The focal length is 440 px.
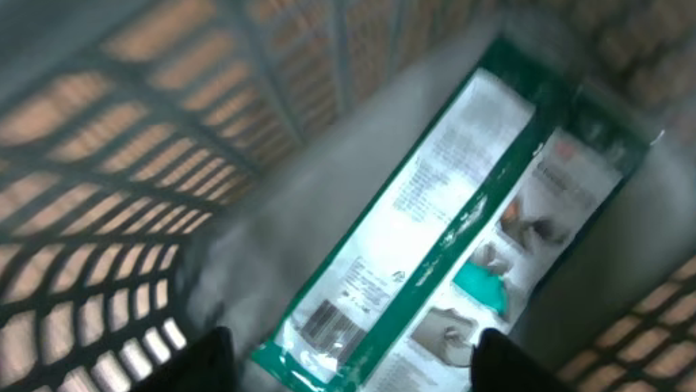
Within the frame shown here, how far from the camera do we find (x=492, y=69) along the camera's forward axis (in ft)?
1.011

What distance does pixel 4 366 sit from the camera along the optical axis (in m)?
0.175

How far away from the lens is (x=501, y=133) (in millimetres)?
307

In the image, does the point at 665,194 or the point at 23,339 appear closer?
the point at 23,339

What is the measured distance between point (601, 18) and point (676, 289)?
0.182 m

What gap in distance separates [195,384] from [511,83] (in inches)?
11.51

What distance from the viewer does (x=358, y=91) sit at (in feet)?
0.905

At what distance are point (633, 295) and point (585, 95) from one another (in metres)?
0.145

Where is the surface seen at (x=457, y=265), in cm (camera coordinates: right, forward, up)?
(7.4, 30.0, -4.7)

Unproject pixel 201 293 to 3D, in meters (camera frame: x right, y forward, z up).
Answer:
(-0.101, 0.303, -0.067)

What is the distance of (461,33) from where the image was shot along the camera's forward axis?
0.305 meters

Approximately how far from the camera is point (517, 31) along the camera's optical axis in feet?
1.009

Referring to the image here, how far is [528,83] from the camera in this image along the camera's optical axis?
1.010 feet

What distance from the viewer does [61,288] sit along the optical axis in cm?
20.2

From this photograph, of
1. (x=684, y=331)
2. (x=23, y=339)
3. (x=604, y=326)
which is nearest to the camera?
(x=23, y=339)

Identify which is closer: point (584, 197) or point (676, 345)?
point (676, 345)

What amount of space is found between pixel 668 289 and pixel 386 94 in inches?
9.11

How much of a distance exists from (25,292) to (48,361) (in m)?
0.033

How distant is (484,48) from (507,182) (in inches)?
3.77

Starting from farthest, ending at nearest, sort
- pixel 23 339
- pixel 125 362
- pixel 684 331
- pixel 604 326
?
1. pixel 604 326
2. pixel 684 331
3. pixel 125 362
4. pixel 23 339

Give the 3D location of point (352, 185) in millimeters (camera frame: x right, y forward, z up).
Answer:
(3, 308, 8)

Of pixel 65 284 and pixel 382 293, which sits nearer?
pixel 65 284

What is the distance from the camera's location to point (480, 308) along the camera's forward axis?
29.9 cm
